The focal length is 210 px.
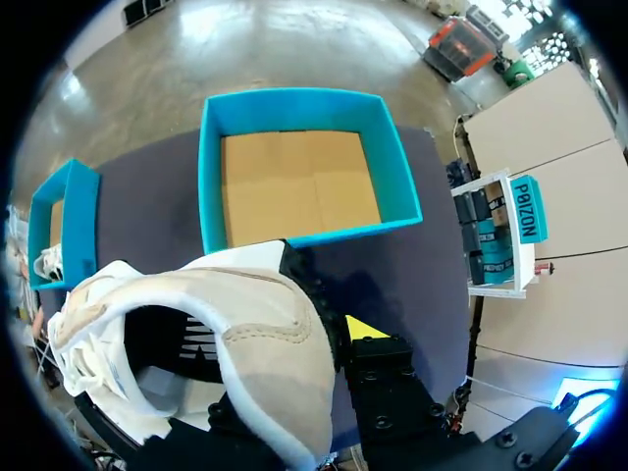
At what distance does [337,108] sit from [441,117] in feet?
7.481

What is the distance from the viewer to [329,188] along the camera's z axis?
18.09 inches

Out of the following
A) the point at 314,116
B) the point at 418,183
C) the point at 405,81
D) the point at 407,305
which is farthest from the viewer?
the point at 405,81

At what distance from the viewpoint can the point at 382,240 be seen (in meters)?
0.489

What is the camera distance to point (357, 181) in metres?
0.484

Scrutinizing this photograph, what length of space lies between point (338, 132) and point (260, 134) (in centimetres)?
19.7

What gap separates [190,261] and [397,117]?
1.985 metres

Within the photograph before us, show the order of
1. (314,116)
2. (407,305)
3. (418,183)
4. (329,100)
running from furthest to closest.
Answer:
(418,183), (407,305), (314,116), (329,100)

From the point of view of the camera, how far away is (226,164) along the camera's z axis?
396 millimetres

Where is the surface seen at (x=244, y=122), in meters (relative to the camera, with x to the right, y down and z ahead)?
(-0.182, -0.261, 0.372)

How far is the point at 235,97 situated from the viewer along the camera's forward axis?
29.2cm

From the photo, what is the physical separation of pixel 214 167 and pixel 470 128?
261.3 centimetres

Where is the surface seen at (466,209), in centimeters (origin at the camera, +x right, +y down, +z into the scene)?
(102.4, -23.5, 126.6)

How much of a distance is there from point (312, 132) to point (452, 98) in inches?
119.95

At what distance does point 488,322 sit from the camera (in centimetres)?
140.4

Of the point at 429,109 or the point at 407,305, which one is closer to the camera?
the point at 407,305

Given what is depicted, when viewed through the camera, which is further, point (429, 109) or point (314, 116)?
point (429, 109)

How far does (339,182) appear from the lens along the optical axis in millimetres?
468

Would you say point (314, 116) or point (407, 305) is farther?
point (407, 305)

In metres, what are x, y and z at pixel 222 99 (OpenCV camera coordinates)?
(-0.199, -0.267, 0.284)

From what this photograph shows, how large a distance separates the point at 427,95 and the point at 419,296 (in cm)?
255.2

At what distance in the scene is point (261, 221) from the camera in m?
0.409

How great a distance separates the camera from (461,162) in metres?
1.314
